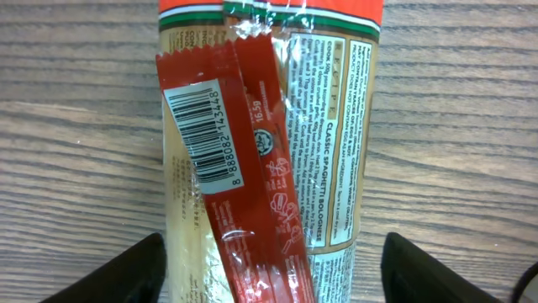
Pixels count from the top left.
**Question:** how far forward along the tool axis is the barcode near (197, 135) relative to the finger tips
**Answer:** 0.8 cm.

**Question:** distance left right from fingers to the barcode near (197, 135)?
**Answer:** Left: 2.1 cm.

**Question:** The red sachet near (253, 220) — how much sideways and how much up or down to line up?
**Answer:** Left: 0.5 cm, up: 1.2 cm.

